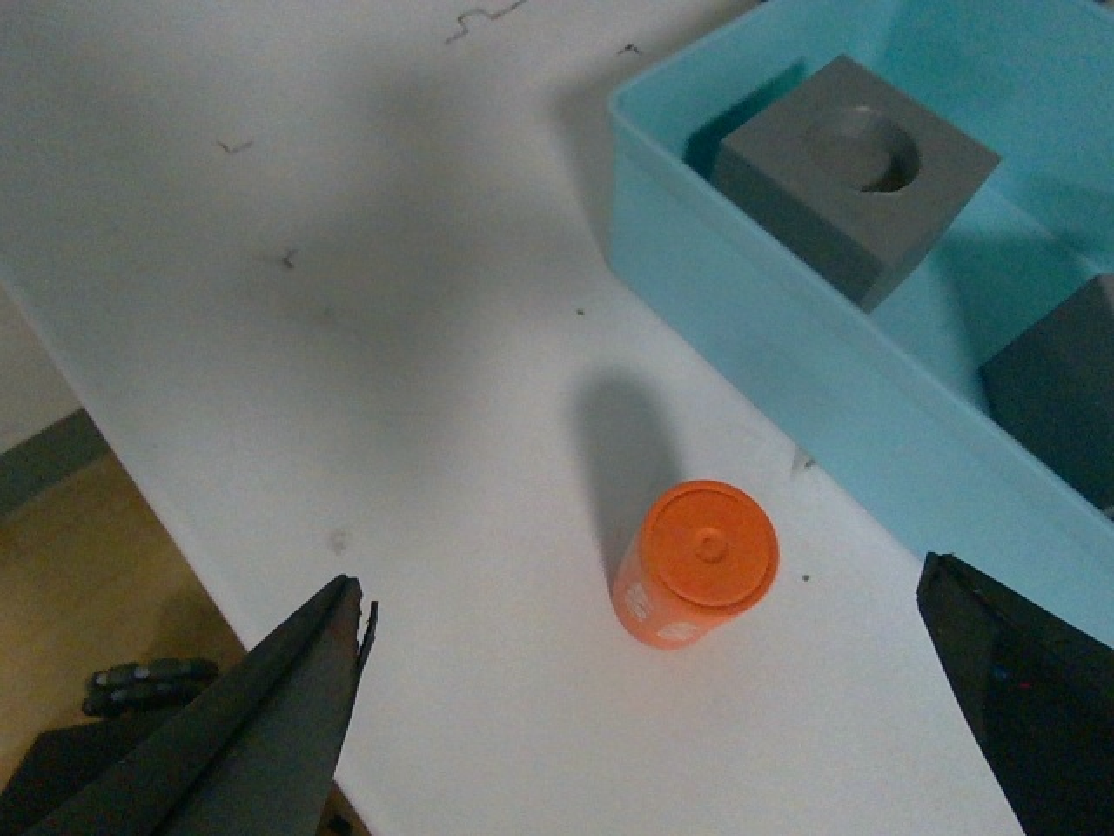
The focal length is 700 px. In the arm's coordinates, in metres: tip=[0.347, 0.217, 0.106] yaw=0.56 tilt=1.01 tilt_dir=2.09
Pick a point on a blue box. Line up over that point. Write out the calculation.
Blue box: pixel (879, 392)
Where the gripper would land: (536, 712)
Offset right in the picture ~ 0.117 m
Offset up in the picture ~ 0.102 m
Picture right, in the arm's axes = (cos(yaw), sin(yaw)) = (cos(0.56), sin(0.56)) = (0.847, 0.531)
Picture up, in the arm's axes = (-sin(yaw), cos(yaw)) = (-0.531, 0.847)
Move = offset right * picture right + offset up * picture up = 0.117 * (0.847, 0.531) + 0.102 * (-0.531, 0.847) = (0.045, 0.149) m
New position = tip + move = (0.347, 0.217) + (0.045, 0.149) = (0.392, 0.366) m
Distance to move = sqrt(0.045**2 + 0.149**2) = 0.156 m
Lined up before the move (within 0.02 m)? 0.156 >= 0.02, so no
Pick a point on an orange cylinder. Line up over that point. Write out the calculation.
Orange cylinder: pixel (698, 566)
Where the gripper would land: (536, 712)
Offset right in the picture ~ 0.047 m
Offset up in the picture ~ 0.037 m
Picture right, in the arm's axes = (cos(yaw), sin(yaw)) = (cos(0.56), sin(0.56)) = (0.847, 0.531)
Picture up, in the arm's axes = (-sin(yaw), cos(yaw)) = (-0.531, 0.847)
Move = offset right * picture right + offset up * picture up = 0.047 * (0.847, 0.531) + 0.037 * (-0.531, 0.847) = (0.020, 0.056) m
New position = tip + move = (0.347, 0.217) + (0.020, 0.056) = (0.367, 0.273) m
Distance to move = sqrt(0.020**2 + 0.056**2) = 0.059 m
Lined up before the move (within 0.02 m)? 0.059 >= 0.02, so no
